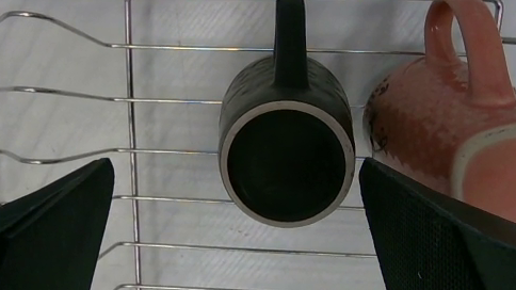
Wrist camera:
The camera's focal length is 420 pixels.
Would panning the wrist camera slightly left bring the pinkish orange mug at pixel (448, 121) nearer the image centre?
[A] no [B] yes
A
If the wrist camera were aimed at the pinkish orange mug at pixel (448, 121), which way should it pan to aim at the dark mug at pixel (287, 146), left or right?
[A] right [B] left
B
